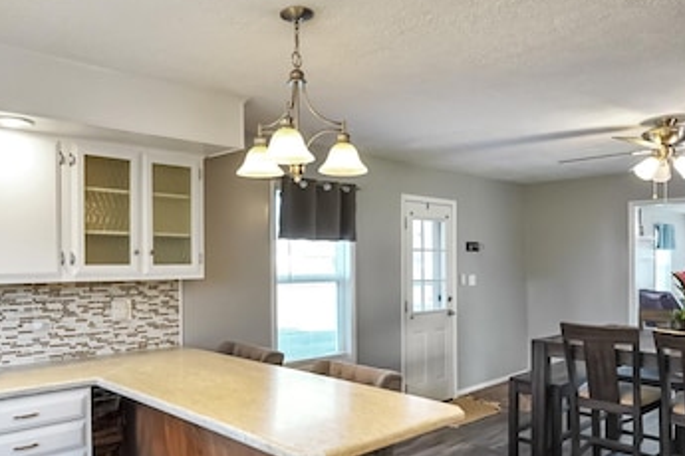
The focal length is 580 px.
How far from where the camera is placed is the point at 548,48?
2.74 m

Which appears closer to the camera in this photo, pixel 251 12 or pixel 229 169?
pixel 251 12

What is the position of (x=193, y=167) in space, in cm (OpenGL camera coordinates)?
(-89, 35, -339)

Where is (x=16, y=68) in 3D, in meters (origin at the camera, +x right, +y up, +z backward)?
(-1.43, 0.70, -2.49)

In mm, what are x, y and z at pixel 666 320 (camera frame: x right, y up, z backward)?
(2509, -739, -4739)

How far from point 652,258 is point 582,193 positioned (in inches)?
86.0

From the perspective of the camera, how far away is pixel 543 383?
3827 millimetres

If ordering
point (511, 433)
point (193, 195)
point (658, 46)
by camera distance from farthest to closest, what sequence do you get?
point (511, 433), point (193, 195), point (658, 46)

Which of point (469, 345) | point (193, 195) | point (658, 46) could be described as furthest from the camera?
point (469, 345)

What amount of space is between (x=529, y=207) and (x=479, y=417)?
2945 mm

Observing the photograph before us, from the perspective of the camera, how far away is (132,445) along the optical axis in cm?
304

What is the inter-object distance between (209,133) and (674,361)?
296cm

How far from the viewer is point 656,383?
3.81 meters

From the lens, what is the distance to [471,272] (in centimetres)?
635

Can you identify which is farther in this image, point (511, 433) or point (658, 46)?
point (511, 433)

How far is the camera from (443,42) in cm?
263

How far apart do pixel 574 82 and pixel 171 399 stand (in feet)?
8.46

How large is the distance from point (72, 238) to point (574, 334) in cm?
292

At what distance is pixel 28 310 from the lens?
2925mm

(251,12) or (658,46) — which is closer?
(251,12)

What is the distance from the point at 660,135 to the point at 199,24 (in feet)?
9.84

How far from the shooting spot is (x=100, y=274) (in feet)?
9.70

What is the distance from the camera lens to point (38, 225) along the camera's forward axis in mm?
2736
